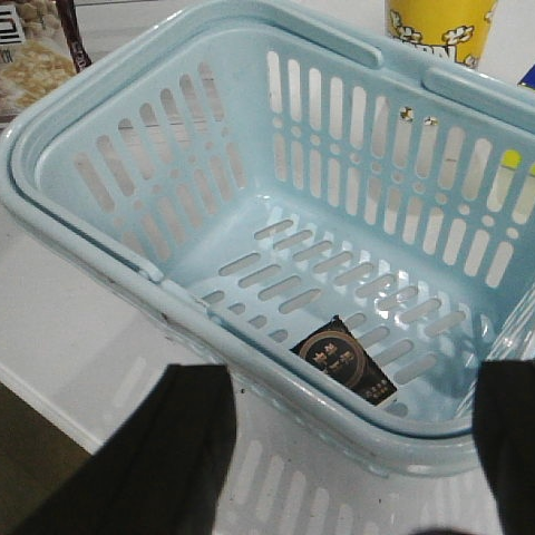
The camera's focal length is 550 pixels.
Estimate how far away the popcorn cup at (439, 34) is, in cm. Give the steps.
Real size ~ 8.8 cm
Edges: (390, 34), (487, 34)
Size in the image = 487 - 390 = 97 px
Depth = focal length * real size / size in the image = 550 * 8.8 / 97 = 49.9 cm
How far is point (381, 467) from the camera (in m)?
0.216
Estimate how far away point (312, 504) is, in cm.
37.0
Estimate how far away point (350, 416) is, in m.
0.214
